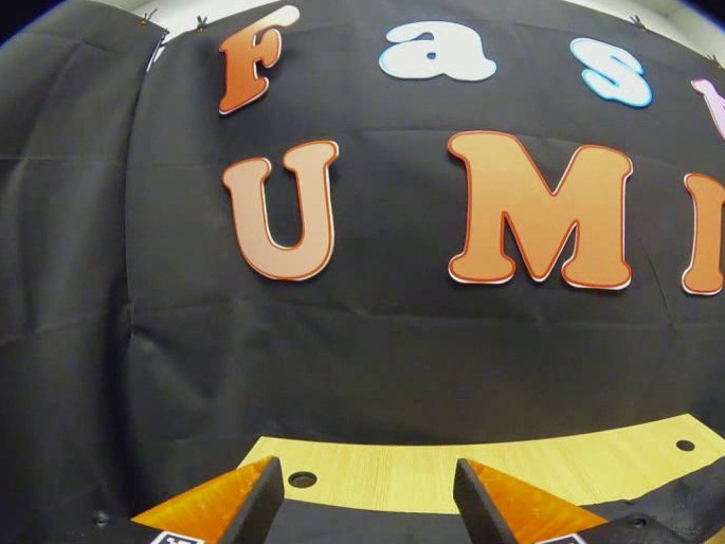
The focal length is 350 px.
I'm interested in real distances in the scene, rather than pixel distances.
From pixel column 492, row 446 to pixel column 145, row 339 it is 93 centimetres.
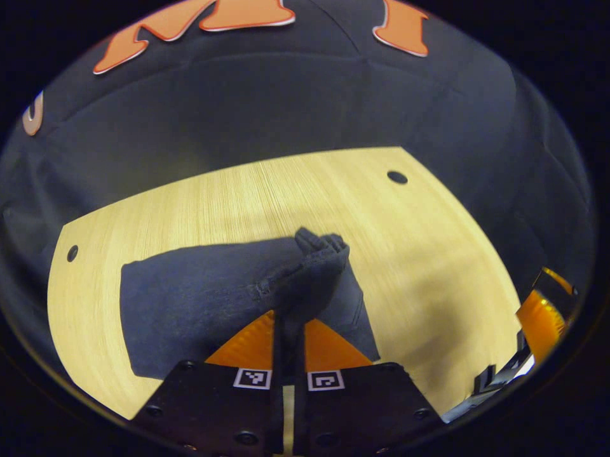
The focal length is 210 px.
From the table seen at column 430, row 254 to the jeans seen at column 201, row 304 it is 38 centimetres.
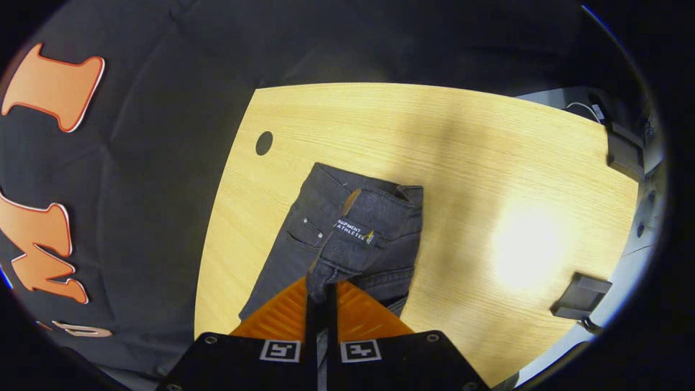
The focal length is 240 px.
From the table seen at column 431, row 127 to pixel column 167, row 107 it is 50 centimetres.
